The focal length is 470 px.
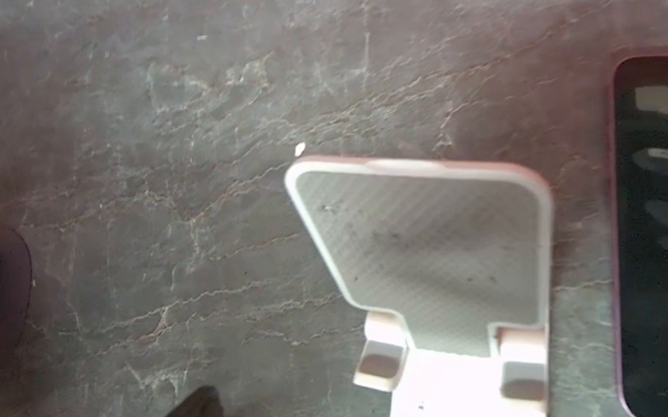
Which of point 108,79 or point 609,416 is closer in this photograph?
point 609,416

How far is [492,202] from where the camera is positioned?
0.338ft

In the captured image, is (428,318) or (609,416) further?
(609,416)

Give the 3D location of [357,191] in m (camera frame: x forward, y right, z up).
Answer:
(0.116, 0.007, 0.004)

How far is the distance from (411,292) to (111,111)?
0.807 feet

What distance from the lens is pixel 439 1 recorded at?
24.1cm

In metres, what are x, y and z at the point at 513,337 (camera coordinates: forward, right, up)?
(0.156, 0.061, -0.041)

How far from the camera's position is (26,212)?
13.13 inches

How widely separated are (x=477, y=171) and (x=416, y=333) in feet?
0.278

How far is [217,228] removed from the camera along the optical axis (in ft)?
0.907

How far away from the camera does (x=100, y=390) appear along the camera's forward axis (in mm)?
291

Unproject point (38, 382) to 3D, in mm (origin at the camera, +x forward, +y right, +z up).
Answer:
(308, -150, -83)

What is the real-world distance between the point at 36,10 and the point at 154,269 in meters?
0.203

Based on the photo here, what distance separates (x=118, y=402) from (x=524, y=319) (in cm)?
22.5

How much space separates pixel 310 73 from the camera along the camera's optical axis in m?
0.267

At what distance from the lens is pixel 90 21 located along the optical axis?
34.1cm

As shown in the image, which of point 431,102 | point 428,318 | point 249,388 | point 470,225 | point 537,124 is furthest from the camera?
point 249,388

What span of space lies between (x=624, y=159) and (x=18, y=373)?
333mm

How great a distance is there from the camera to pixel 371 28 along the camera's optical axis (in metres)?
0.255

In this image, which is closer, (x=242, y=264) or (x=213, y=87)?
(x=242, y=264)

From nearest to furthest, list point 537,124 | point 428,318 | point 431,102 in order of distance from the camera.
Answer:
point 428,318 < point 537,124 < point 431,102

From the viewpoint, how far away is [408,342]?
0.577 feet

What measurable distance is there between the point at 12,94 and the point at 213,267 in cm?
19.3
